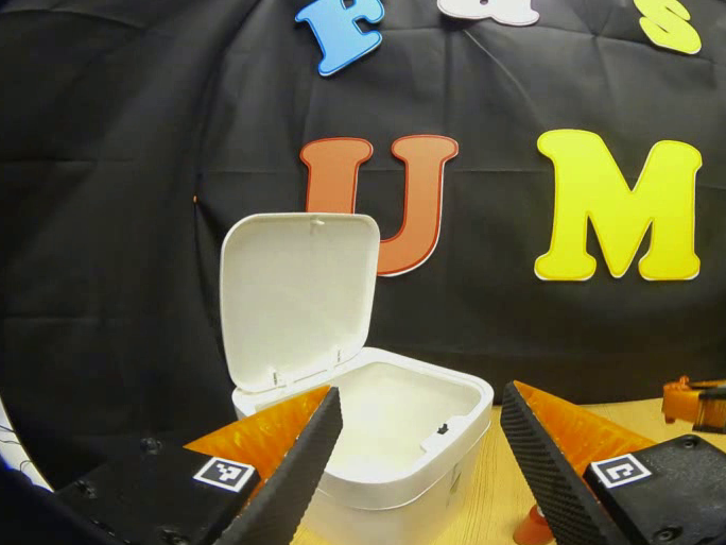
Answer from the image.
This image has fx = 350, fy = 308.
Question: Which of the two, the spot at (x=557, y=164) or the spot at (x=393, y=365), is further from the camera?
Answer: For the spot at (x=557, y=164) versus the spot at (x=393, y=365), the deeper object is the spot at (x=557, y=164).

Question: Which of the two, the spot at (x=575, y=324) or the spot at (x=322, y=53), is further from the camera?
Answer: For the spot at (x=575, y=324) versus the spot at (x=322, y=53), the deeper object is the spot at (x=322, y=53).

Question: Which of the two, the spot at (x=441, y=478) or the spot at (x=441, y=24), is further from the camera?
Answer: For the spot at (x=441, y=478) versus the spot at (x=441, y=24), the deeper object is the spot at (x=441, y=24).

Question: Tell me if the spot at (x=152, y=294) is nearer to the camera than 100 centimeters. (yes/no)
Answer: Yes.

